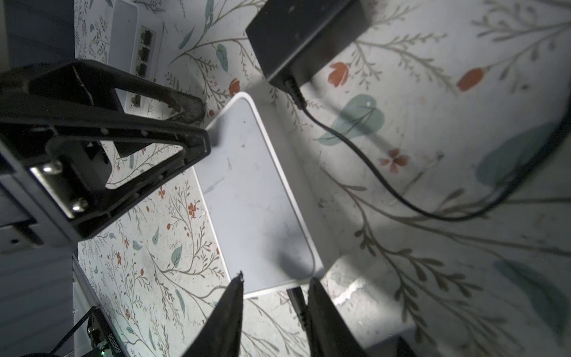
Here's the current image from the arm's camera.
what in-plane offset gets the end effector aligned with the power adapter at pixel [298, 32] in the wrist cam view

1.2 cm right / 10.0 cm up

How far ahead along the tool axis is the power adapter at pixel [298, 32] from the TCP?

4.4 cm

